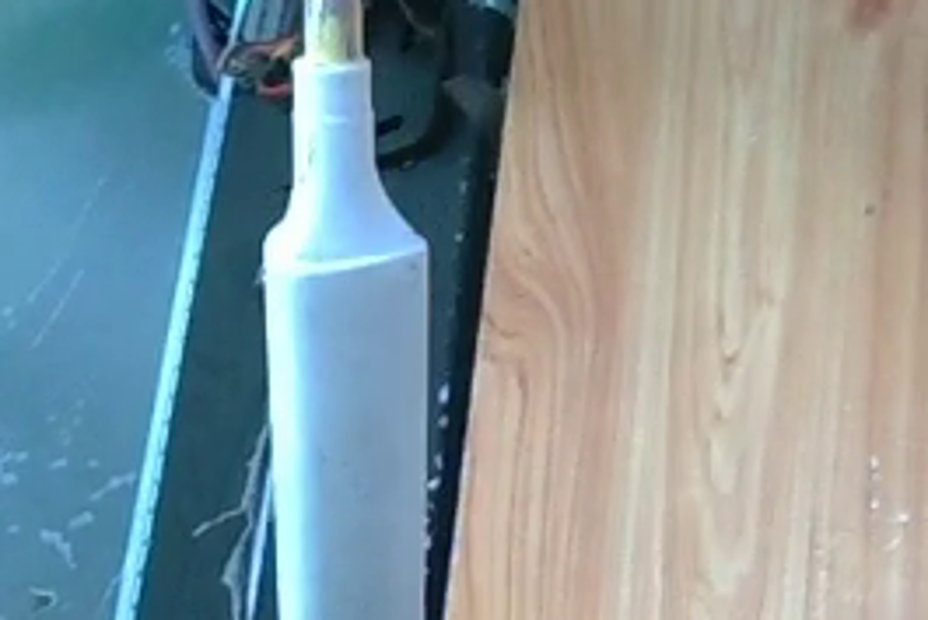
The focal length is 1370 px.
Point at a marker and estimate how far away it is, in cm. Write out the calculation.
Position in the image: (344, 260)
Edges: (273, 527), (423, 522)
Apparent size = √((423 − 273)² + (527 − 522)²) = 150 px
Physical size ≈ 1.2 cm
Depth = focal length × physical size ÷ apparent size = 1370 × 1.2 ÷ 150 = 11.0 cm
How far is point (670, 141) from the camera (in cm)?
37.4
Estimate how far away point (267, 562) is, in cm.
41.5
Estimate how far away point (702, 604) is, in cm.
32.2
